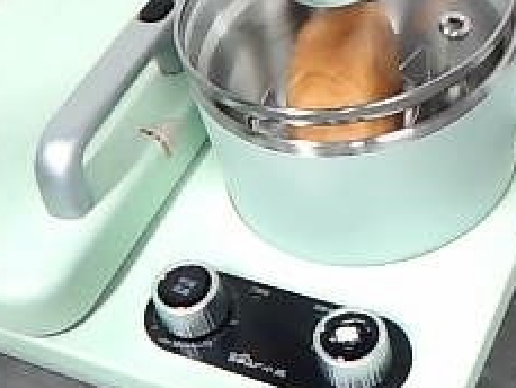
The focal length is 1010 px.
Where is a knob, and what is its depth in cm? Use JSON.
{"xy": [352, 339], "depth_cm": 44.6}
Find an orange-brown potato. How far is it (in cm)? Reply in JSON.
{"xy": [345, 48], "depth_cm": 46.3}
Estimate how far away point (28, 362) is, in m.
0.53
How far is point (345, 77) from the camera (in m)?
0.46
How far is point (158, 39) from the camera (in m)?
0.53
